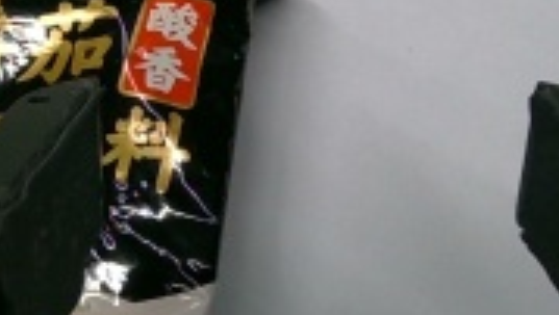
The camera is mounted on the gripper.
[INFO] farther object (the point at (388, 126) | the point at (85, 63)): point at (388, 126)
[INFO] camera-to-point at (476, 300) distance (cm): 16.1
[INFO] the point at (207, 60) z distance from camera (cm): 15.8
